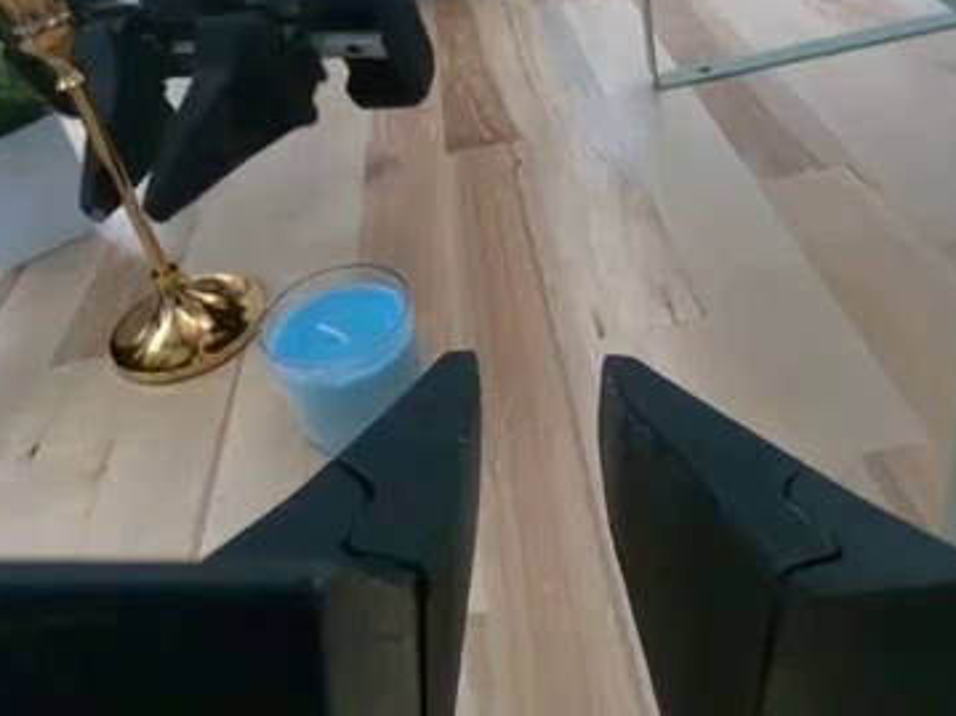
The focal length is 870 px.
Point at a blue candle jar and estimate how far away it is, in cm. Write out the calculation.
Position in the image: (342, 352)
Edge pixels: (284, 385), (415, 319)
Span in pixels = √((415 - 284)² + (385 - 319)²) = 147 px
Physical span ≈ 4.6 cm
Depth = focal length × physical span / span in pixels = 870 × 4.6 / 147 = 27.2 cm
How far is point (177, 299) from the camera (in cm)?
35.8
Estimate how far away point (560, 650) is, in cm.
22.0
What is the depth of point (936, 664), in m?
0.042
